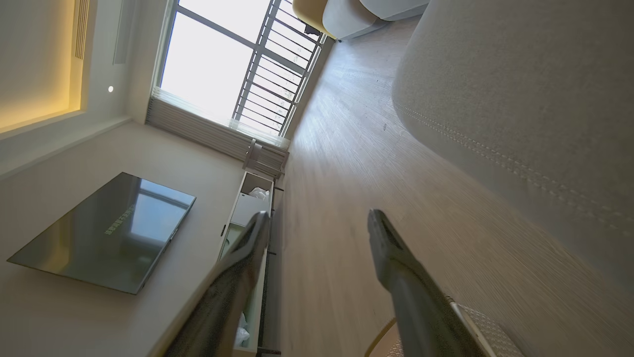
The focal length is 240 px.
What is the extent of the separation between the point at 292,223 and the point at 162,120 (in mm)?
2534

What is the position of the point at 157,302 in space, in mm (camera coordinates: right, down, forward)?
(-1011, 790, 1547)

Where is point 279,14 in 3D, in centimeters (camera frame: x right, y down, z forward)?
(-45.3, -199.8, 296.5)

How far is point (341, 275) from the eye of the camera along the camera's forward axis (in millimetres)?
1040

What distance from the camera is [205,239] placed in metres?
2.138

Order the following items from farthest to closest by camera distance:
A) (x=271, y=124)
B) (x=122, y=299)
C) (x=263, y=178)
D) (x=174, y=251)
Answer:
(x=271, y=124), (x=263, y=178), (x=174, y=251), (x=122, y=299)

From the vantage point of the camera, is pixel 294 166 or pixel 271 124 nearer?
pixel 294 166

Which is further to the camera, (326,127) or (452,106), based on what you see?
(326,127)

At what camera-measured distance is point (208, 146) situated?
3.481 meters

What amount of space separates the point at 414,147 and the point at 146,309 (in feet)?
5.808

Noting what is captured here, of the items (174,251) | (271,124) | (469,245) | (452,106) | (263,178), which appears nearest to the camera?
(452,106)

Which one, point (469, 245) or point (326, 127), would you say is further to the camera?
point (326, 127)

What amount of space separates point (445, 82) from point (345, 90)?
1.729 meters

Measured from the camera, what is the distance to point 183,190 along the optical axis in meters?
2.538

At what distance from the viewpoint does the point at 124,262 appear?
158.2 cm

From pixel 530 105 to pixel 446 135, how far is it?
0.339 feet

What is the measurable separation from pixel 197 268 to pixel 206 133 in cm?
209.5

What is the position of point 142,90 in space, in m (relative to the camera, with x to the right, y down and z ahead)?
(-2.158, -1.084, 3.008)

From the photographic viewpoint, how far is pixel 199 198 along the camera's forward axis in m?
2.541

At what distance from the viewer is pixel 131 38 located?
268.3 centimetres

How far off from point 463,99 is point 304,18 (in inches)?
97.74

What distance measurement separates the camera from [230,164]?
11.174 feet

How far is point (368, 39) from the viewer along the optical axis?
1765 millimetres
